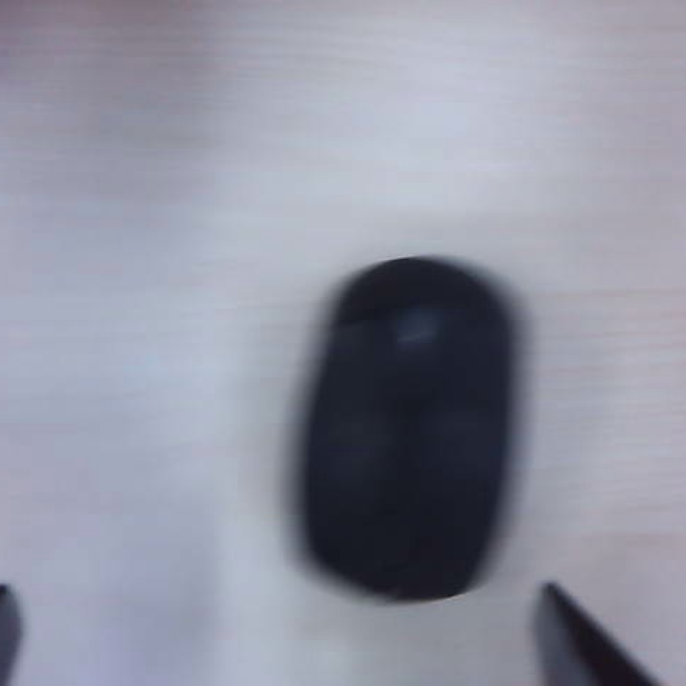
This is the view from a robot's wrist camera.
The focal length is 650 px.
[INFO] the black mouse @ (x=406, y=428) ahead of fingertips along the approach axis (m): 0.075
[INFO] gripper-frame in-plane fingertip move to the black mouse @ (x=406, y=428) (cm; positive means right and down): 2.6, 3.0
